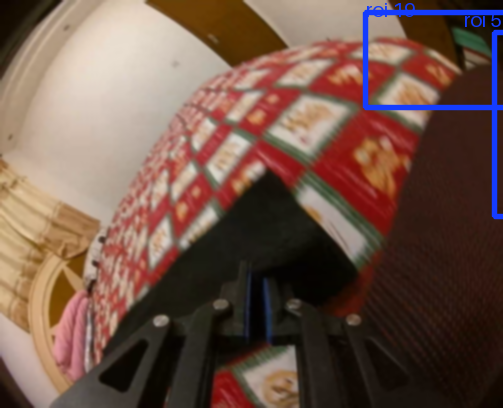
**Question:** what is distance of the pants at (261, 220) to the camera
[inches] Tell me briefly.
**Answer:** 6.8 inches from the camera.

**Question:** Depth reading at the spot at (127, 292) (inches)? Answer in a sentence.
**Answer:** That's 15.5 inches.

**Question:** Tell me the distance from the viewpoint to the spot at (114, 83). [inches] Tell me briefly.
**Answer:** Somewhere near 54.8 inches.

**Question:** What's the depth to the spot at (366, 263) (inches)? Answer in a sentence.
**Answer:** That's 4.5 inches.

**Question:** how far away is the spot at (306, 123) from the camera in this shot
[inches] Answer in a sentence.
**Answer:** The spot at (306, 123) sits about 7.8 inches away.

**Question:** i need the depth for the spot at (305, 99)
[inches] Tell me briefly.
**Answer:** 8.4 inches, roughly.

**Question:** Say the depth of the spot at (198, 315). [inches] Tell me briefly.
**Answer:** 2.7 inches.

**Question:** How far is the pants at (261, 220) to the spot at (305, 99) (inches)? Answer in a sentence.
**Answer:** My estimate is 6.8 inches.

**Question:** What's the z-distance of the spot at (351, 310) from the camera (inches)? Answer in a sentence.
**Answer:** Its depth is about 4.4 inches.

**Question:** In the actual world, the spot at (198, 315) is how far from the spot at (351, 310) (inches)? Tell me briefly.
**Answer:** Roughly 4.0 inches in a straight line.

